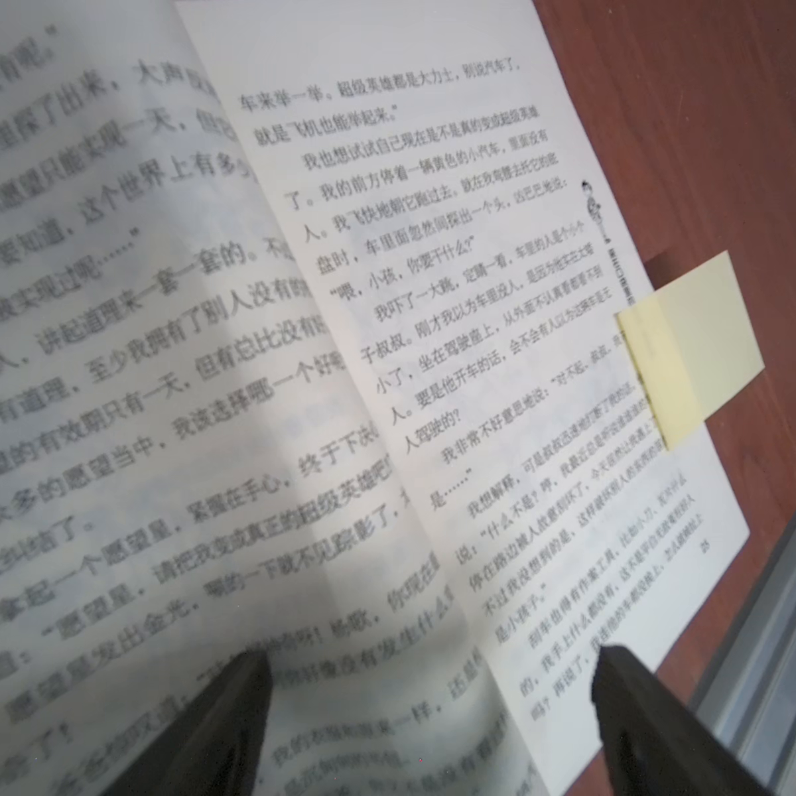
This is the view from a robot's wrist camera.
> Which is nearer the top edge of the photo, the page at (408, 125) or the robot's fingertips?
the page at (408, 125)
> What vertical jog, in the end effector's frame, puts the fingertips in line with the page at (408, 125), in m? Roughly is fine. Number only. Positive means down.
-0.10
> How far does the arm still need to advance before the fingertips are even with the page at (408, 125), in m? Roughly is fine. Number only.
0.09
